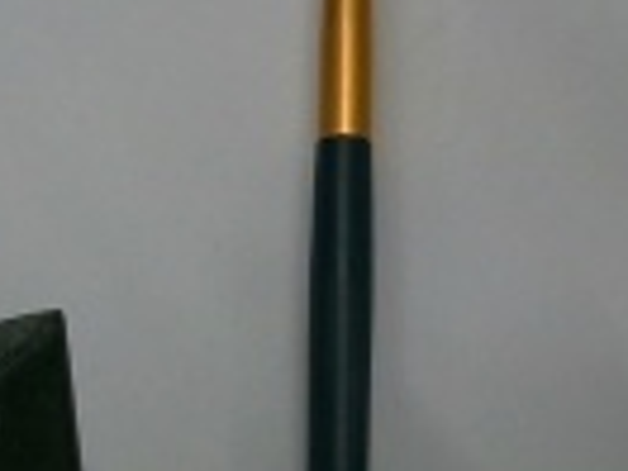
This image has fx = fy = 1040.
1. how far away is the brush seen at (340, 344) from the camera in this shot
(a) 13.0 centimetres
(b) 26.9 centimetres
a
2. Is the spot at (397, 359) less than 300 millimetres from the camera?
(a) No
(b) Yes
b
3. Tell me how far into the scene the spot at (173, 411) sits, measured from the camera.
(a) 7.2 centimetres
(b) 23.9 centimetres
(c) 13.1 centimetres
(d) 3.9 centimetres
c
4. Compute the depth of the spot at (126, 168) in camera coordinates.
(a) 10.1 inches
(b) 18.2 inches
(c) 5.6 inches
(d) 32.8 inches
c
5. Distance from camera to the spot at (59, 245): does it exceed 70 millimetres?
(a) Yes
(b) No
a
